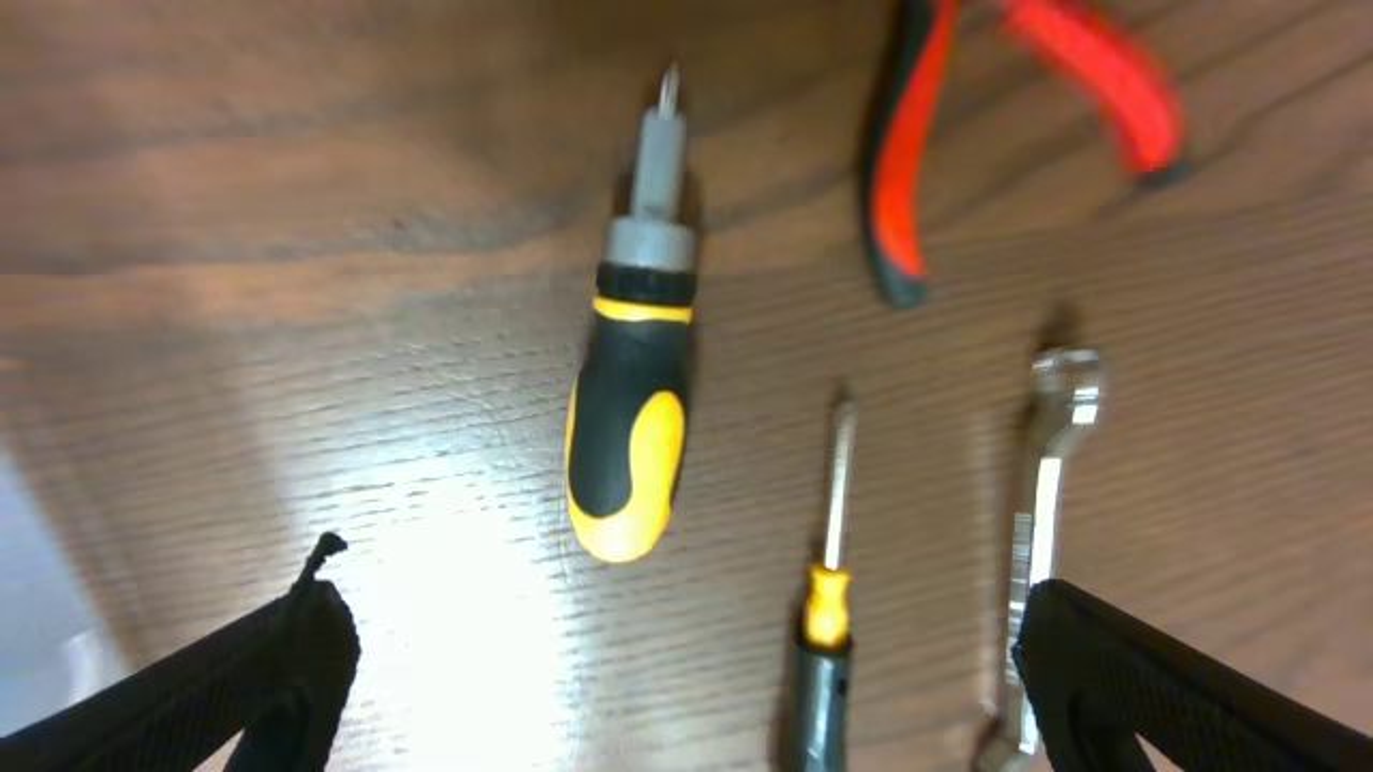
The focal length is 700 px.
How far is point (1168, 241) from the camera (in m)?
0.200
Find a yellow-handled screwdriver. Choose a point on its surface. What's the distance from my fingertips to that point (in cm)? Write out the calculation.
Where the fingertips would meet: pixel (678, 638), depth ~ 9.5 cm
Yellow-handled screwdriver: pixel (627, 414), depth ~ 16.3 cm
Forward = object depth - fingertip depth = 16.3 - 9.5 = 6.8 cm
Right of the fingertips ~ -1.2 cm
Down from the fingertips ~ -2.7 cm
Straight-line distance = sqrt(forward**2 + right**2 + down**2) = sqrt(6.8**2 + (-1.2)**2 + (-2.7)**2) = 7.4 cm
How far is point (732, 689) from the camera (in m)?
0.222
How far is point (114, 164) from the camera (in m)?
0.162
